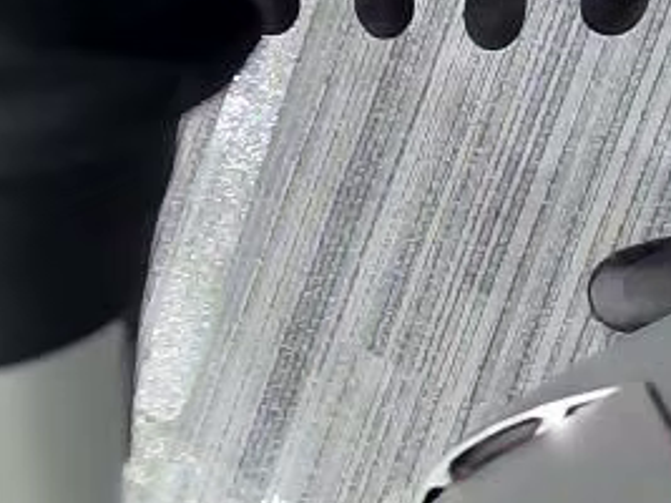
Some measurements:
Q: What's the as-the-crow-flies distance from the spot at <104, 252> to the spot at <390, 335> (m)? Tell me briefly.
A: Around 0.551 meters, point to point.
Q: How far away from the viewer does the spot at <197, 225> sit (m)? Tell me briefly.
A: Approximately 0.668 meters.
Q: I'm trying to figure out if the spot at <199, 335> or the spot at <104, 252> is closer to the camera. Which? Answer in a sentence.
A: The spot at <104, 252> is in front.
Q: depth from camera for the spot at <647, 431>
(in m) Tell me briefly.
A: Around 0.143 meters.
Q: In the actual world, the spot at <199, 335> is how far from the spot at <647, 84> (m)? Tell me briefly.
A: Around 0.417 meters, point to point.
